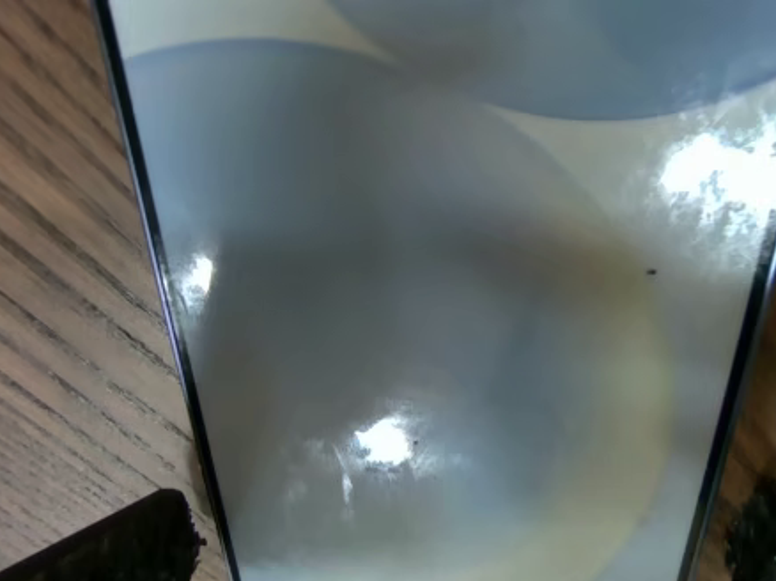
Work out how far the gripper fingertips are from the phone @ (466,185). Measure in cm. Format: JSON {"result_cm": 5.6}
